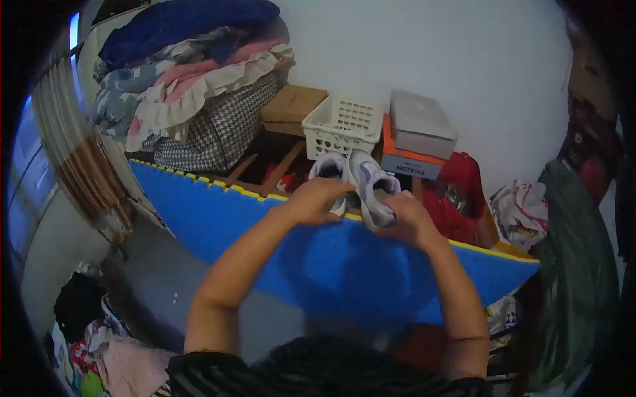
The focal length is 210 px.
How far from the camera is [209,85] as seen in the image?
493mm

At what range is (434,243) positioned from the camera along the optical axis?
0.937 ft

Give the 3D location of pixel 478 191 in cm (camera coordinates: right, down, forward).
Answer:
(73.7, -8.6, 74.3)

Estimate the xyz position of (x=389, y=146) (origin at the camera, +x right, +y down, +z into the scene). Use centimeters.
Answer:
(24.4, -22.4, 67.5)

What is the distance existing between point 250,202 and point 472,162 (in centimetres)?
95.5

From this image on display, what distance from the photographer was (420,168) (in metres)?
0.687

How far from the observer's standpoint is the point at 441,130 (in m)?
0.562

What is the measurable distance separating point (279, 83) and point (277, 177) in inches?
20.21

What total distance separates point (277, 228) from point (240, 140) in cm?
51.1

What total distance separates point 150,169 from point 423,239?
107.1 centimetres

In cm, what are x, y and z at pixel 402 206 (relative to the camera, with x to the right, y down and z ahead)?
(13.7, -0.6, 32.4)

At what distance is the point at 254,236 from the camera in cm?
30.0

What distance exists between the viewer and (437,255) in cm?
27.9

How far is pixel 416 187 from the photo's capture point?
27.51 inches

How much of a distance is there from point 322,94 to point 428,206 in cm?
70.7

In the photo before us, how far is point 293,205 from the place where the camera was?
31.9 centimetres

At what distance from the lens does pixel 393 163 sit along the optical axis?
0.706 meters
